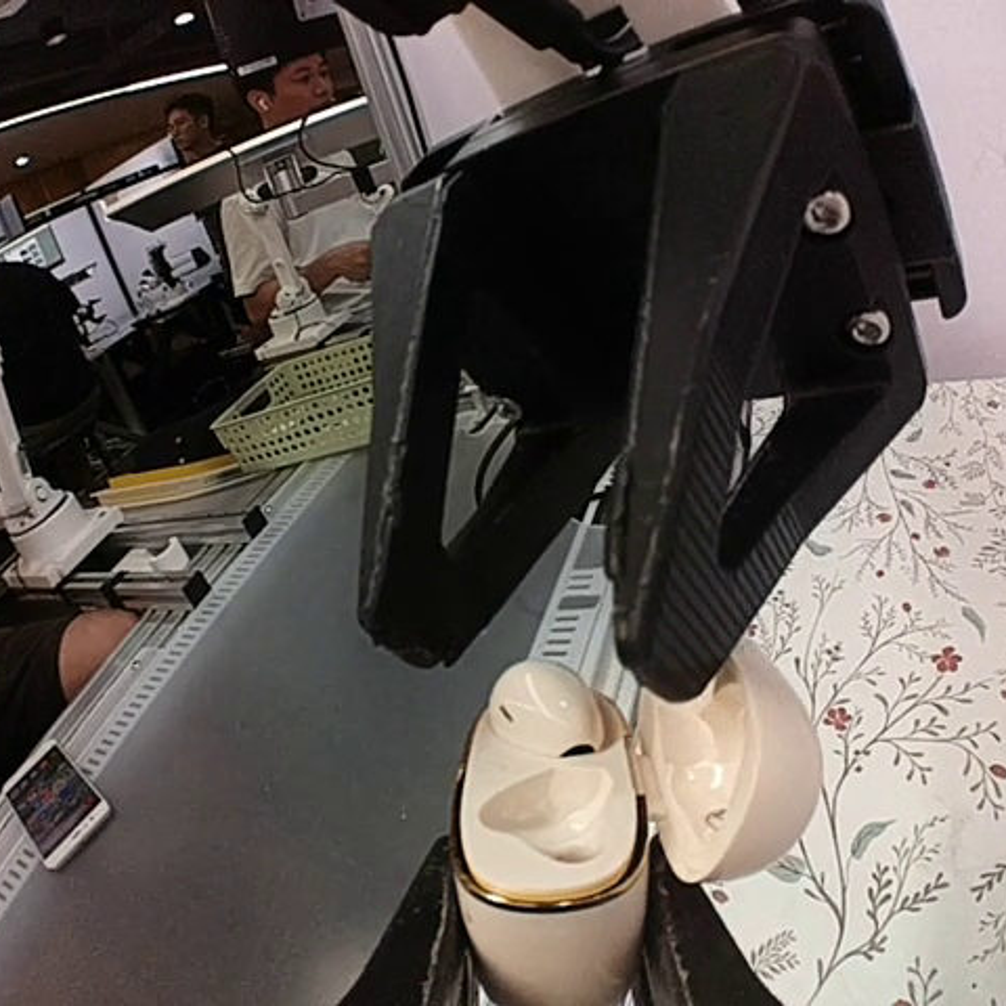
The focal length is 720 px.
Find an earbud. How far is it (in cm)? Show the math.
Position in the image: (545, 711)
Endpoints: (489, 709), (598, 709)
Size in the image = 598 - 489 = 109 px
Real size ≈ 1.4 cm
Distance from the camera = focal length * real size / size in the image = 720 * 1.4 / 109 = 9.2 cm
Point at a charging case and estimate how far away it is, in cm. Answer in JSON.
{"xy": [717, 774], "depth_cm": 8.0}
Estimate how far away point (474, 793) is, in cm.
7.8
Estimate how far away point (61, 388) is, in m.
1.727
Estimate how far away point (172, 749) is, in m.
0.481
